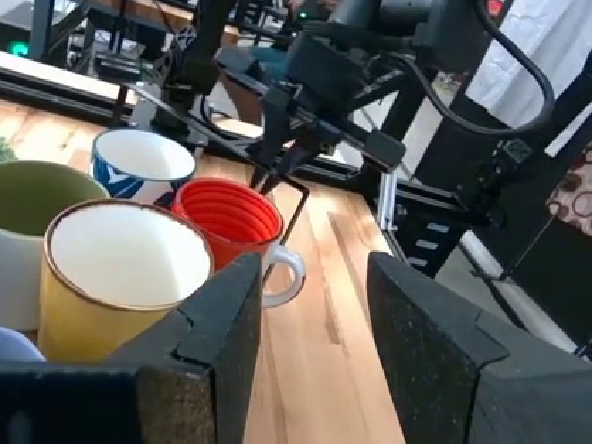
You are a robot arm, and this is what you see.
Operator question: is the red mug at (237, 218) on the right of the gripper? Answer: no
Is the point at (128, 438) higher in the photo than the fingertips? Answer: no
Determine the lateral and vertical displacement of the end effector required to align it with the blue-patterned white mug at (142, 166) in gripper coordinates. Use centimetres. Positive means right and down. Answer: [-12.3, 5.1]
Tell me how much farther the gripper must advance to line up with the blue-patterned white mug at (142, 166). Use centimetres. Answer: 26.2
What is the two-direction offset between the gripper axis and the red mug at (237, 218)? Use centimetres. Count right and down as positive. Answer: [-4.6, 9.4]
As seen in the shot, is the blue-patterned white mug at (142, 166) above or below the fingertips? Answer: above
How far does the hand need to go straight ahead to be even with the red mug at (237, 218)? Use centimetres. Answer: 25.4
